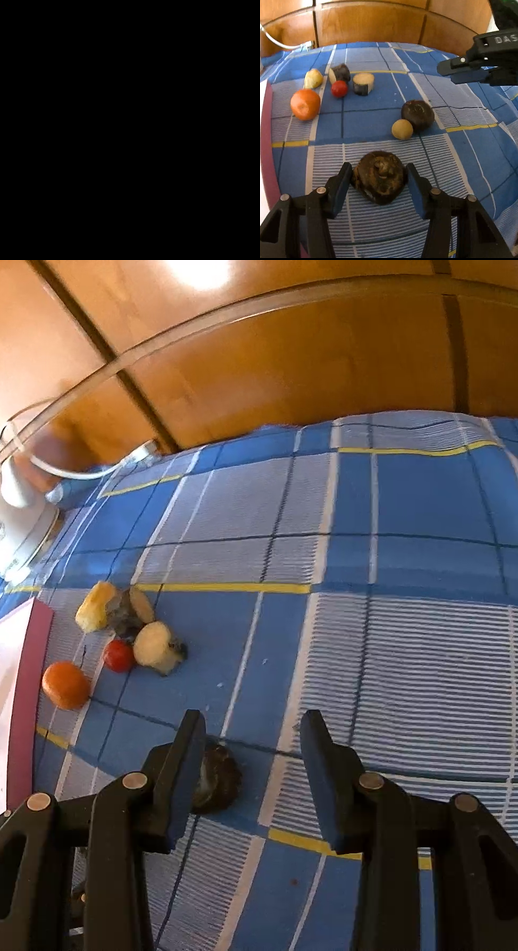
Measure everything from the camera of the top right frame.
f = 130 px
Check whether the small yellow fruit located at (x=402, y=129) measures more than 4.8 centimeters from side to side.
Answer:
No
